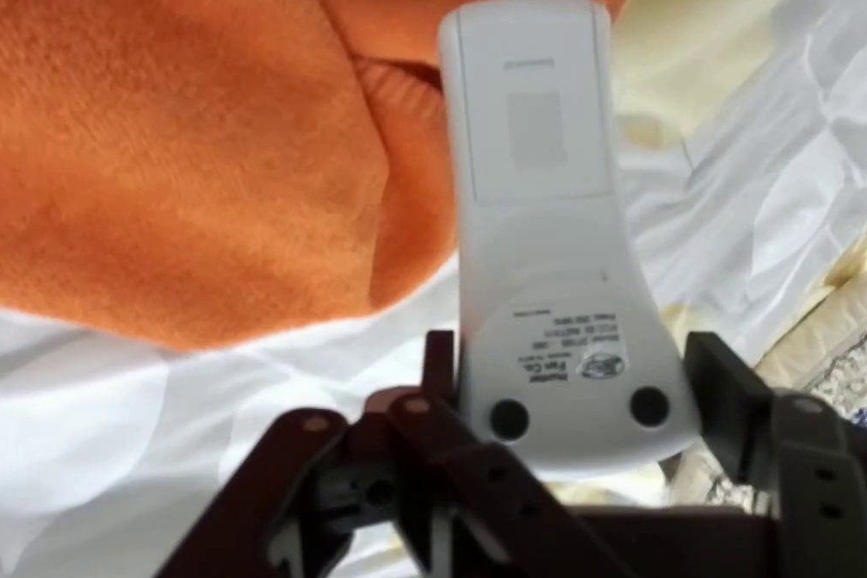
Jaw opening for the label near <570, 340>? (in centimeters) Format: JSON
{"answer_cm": 1.6}
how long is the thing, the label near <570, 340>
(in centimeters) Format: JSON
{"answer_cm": 2.4}
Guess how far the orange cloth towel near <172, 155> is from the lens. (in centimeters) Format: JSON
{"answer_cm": 21.5}
